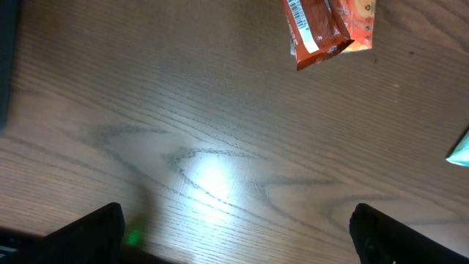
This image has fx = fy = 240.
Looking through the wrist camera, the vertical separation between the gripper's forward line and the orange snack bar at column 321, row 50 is 47mm up.
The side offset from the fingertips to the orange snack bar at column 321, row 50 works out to 72mm to the right.
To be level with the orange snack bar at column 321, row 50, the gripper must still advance 138mm.
